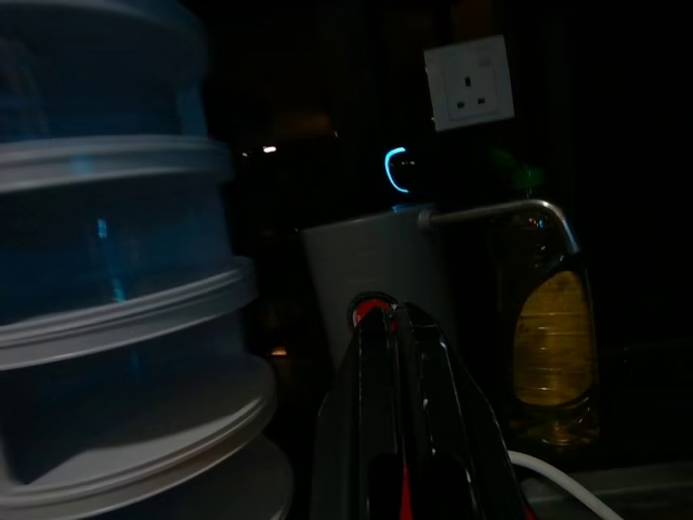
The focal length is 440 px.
Operator: Estimate depth: the point at column 122, row 141.
(A) 0.280m
(B) 0.443m
Robot: (A) 0.280m
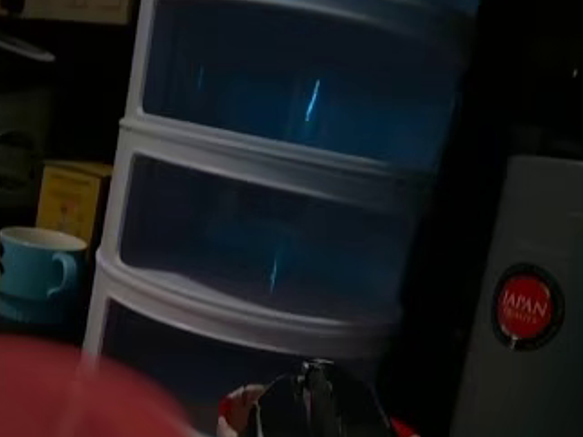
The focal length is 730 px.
Operator: Estimate depth: the point at column 309, row 194.
(A) 0.443m
(B) 0.794m
(C) 2.547m
(D) 1.422m
Robot: (A) 0.443m
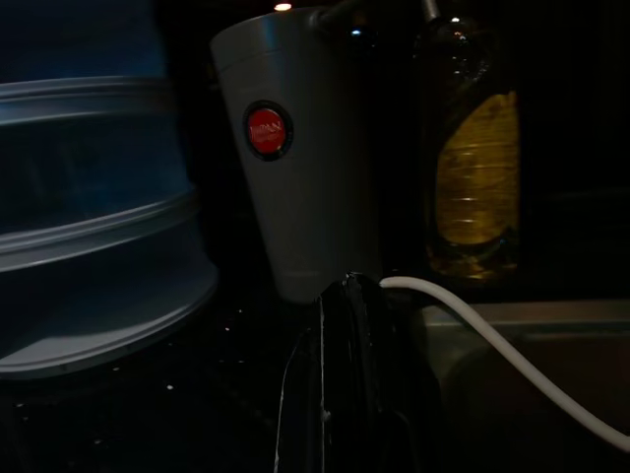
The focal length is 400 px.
Operator: Estimate depth: the point at column 477, row 55.
(A) 0.324m
(B) 0.187m
Robot: (A) 0.324m
